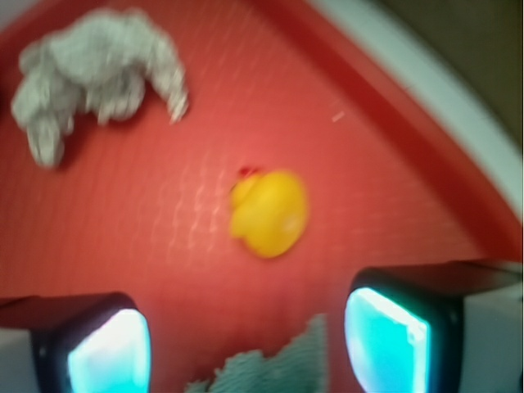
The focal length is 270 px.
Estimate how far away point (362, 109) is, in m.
0.13
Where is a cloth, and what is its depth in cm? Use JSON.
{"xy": [270, 363], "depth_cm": 10.2}
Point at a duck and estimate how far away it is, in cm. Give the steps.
Pixel: (270, 213)
Edge pixels: (268, 258), (270, 172)
Size in the image = sqrt((270 - 268)^2 + (258 - 172)^2) = 86 px
Real size: about 3.2 cm
Distance = focal length * real size / size in the image = 270 * 3.2 / 86 = 10.0 cm
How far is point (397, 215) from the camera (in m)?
0.12
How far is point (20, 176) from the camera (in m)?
0.12
